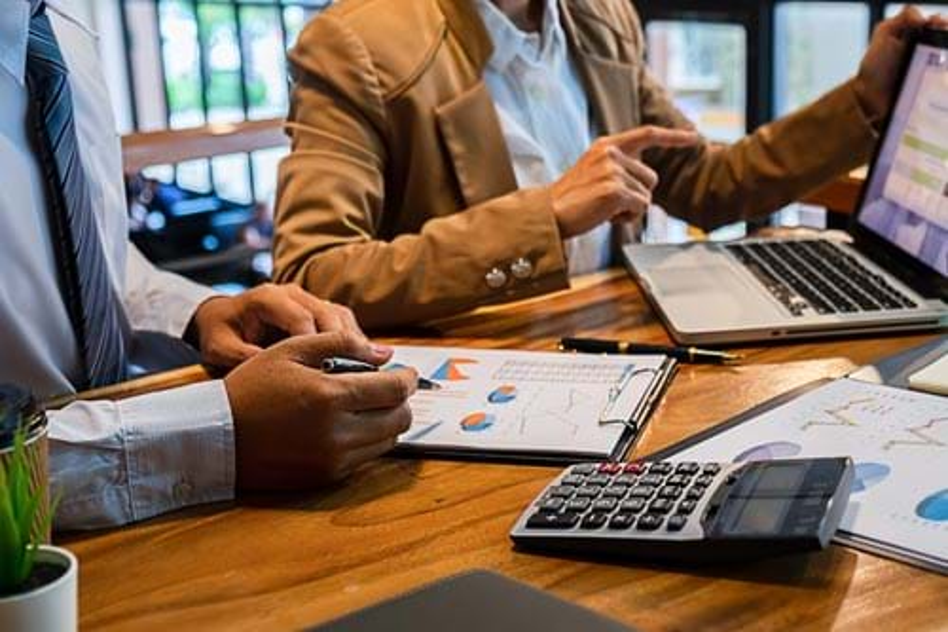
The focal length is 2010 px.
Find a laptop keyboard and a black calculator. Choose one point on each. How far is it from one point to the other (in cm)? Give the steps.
Laptop keyboard: pixel (818, 278), depth ~ 157.4 cm
Black calculator: pixel (689, 511), depth ~ 111.8 cm
Difference in the image plane ~ 20.4 cm
Depth difference = 157.4 - 111.8 = 45.6 cm
Straight-line distance = sqrt(difference in the image plane**2 + depth difference**2) = sqrt(20.4**2 + 45.6**2) = 50.0 cm
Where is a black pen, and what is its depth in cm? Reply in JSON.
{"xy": [638, 348], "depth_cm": 143.7}
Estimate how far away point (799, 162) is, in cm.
180.5
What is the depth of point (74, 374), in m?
1.479
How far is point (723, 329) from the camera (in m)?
1.453
